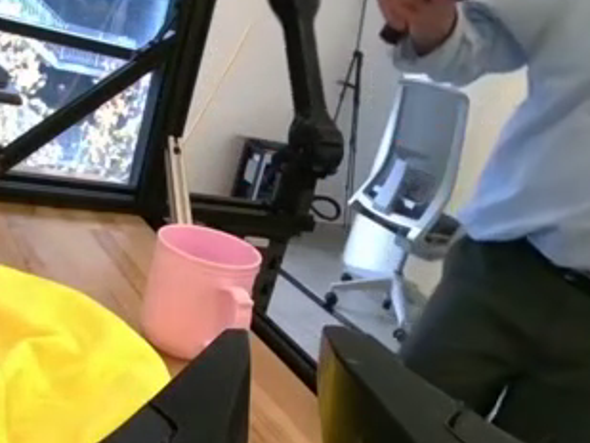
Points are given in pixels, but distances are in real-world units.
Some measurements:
distance from the spot at pixel (161, 168) to the spot at pixel (270, 352) is roughly 0.343 meters
The camera is separated from the spot at pixel (270, 352) by 0.560 meters.
The spot at pixel (182, 337) sits 0.480 meters from the camera.
Of the spot at pixel (442, 138) and the spot at pixel (300, 411), the one in front from the camera's view is the spot at pixel (300, 411).
The estimated depth of the spot at pixel (42, 272) from the camera is 0.562 meters.
Relative to the camera, the spot at pixel (161, 168) sits at a depth of 0.802 meters.
